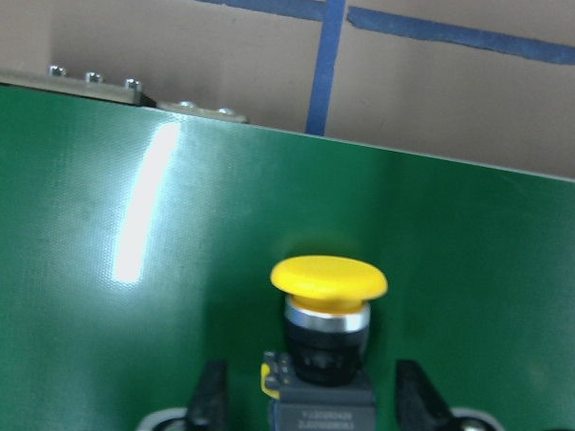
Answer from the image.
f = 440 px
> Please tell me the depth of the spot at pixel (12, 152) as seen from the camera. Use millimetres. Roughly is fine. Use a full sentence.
In camera coordinates, the spot at pixel (12, 152) has a depth of 164 mm.
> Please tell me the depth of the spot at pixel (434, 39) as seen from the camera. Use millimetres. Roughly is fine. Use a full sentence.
In camera coordinates, the spot at pixel (434, 39) has a depth of 232 mm.
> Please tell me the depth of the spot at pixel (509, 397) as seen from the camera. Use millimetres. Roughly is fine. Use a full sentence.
In camera coordinates, the spot at pixel (509, 397) has a depth of 182 mm.
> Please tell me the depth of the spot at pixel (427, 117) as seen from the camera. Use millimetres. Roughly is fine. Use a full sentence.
In camera coordinates, the spot at pixel (427, 117) has a depth of 237 mm.
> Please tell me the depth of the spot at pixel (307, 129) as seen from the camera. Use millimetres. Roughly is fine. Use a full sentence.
In camera coordinates, the spot at pixel (307, 129) has a depth of 234 mm.
